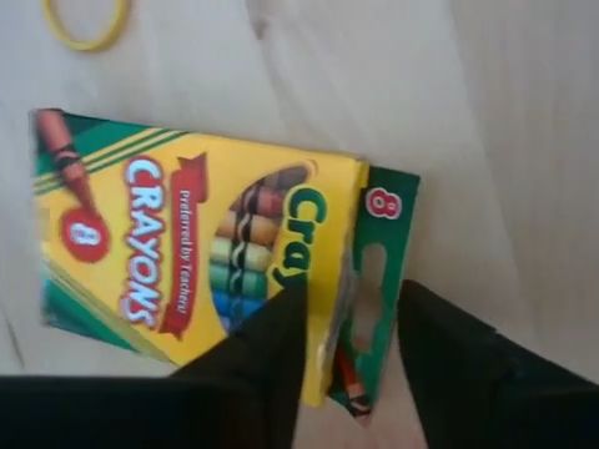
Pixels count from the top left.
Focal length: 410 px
Give the depth of the surface at (383,182) relative to the camera. Reply in plain English.
From the viewpoint of this photo, the surface at (383,182) is 92 mm away.
Say the depth of the surface at (389,152). Reply in plain English.
The camera is separated from the surface at (389,152) by 99 mm.
Please tell me the depth of the surface at (105,218) as seen from the camera. Reply in plain English.
The surface at (105,218) is at a depth of 111 mm.
